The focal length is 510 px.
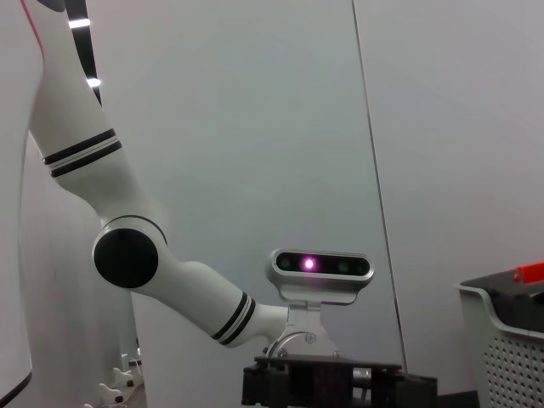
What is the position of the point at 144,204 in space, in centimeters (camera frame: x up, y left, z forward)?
(0.1, 12.9, 49.9)

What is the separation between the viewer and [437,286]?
0.771 metres

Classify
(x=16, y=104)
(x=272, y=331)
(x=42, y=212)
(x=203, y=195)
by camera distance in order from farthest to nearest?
1. (x=42, y=212)
2. (x=203, y=195)
3. (x=272, y=331)
4. (x=16, y=104)

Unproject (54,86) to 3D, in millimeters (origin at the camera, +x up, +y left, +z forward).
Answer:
(102, 190, 443)

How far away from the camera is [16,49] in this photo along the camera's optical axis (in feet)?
1.174

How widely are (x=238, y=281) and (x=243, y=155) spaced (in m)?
0.185

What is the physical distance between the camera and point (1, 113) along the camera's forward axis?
331 millimetres

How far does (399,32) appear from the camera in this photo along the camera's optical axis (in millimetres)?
781

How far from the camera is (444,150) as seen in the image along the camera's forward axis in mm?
779

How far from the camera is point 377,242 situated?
76.8 cm

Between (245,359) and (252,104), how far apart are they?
37.7 cm

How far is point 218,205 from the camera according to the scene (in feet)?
2.478

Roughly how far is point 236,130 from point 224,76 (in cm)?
8.2

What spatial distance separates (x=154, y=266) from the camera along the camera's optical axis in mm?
465

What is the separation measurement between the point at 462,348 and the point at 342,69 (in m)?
0.453

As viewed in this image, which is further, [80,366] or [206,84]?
[80,366]

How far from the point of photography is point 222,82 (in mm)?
763

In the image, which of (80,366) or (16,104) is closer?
(16,104)

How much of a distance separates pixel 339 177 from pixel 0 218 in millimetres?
524

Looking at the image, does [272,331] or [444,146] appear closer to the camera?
[272,331]

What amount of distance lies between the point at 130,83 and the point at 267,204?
265 mm

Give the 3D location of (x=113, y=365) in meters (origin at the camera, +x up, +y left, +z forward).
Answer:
(-0.774, 0.791, 2.502)

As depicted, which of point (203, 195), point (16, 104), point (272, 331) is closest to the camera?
point (16, 104)
